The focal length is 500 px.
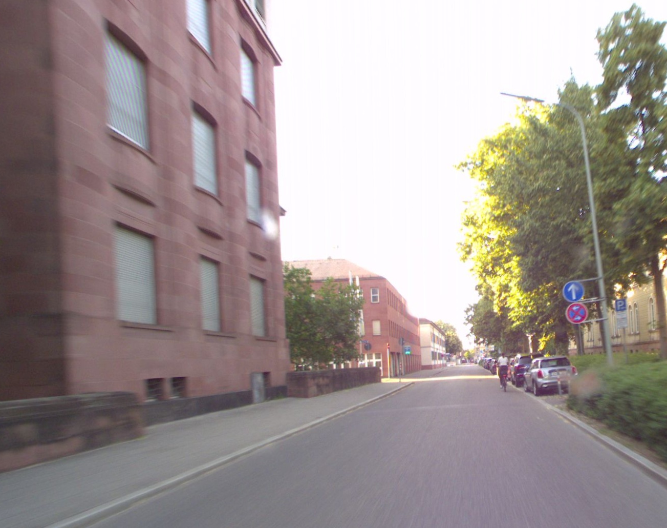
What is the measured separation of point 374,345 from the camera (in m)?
46.5

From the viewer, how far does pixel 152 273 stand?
14.7 meters

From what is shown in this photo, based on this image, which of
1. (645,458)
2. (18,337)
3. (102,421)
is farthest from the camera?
(18,337)

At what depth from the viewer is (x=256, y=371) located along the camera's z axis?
1896 centimetres

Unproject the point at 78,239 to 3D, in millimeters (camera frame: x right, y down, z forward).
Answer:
(-4887, -337, 11955)

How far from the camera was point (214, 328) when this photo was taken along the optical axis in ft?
57.1

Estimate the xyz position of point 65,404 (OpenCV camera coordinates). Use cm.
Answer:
(-437, 244, 960)

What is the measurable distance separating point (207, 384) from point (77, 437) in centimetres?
610

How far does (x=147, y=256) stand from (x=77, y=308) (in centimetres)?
330

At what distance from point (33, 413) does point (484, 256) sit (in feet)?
93.4

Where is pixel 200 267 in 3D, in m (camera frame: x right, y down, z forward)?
(-3.83, 0.24, 17.15)

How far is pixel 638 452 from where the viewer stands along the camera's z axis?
601 cm

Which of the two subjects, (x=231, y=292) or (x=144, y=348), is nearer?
(x=144, y=348)

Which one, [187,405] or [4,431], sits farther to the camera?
[187,405]

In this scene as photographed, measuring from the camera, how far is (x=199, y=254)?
16.9m

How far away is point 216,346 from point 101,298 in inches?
185

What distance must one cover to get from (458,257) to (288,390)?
21595 mm

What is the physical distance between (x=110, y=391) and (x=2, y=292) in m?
2.63

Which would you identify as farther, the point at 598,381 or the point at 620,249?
the point at 620,249

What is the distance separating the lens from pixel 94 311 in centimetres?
1203

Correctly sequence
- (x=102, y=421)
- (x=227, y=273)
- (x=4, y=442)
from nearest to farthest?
(x=4, y=442)
(x=102, y=421)
(x=227, y=273)

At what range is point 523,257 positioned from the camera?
2193 centimetres

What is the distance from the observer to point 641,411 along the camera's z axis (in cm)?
637
